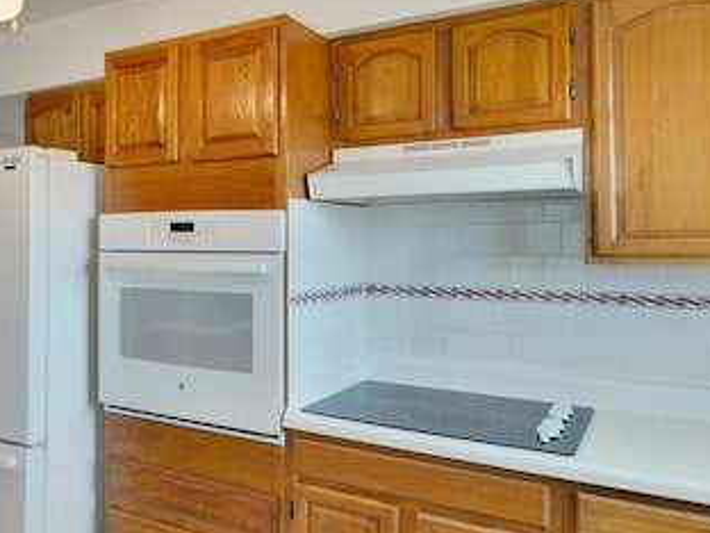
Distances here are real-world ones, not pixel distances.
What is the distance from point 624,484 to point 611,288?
772 mm

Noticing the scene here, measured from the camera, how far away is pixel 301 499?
1992mm

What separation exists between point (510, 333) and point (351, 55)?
110cm

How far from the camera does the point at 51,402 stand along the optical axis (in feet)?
7.12

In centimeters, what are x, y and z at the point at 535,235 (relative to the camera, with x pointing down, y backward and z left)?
(-11, -231, -59)

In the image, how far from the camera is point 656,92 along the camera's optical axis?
6.20 feet

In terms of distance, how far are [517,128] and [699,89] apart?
1.47ft

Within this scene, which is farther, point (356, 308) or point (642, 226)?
point (356, 308)

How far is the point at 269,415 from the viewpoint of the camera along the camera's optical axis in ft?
6.53

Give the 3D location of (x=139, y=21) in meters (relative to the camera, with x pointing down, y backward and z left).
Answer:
(-1.01, -2.54, 0.89)

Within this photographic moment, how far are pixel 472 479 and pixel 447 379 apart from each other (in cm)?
66

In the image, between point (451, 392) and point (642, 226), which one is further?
point (451, 392)

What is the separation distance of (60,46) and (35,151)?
2.82ft

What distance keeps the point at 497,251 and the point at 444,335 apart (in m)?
0.36

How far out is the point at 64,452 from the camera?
87.7 inches

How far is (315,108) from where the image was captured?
7.15 ft

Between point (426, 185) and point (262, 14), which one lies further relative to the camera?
point (262, 14)

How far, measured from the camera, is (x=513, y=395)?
2326 mm

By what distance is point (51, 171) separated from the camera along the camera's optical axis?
214cm

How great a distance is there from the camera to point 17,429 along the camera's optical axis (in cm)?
211

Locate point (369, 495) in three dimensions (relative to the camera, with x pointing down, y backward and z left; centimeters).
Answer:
(66, -191, -3)

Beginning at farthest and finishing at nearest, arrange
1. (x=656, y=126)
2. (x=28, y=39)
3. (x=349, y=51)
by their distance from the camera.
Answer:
1. (x=28, y=39)
2. (x=349, y=51)
3. (x=656, y=126)

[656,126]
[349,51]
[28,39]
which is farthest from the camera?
[28,39]
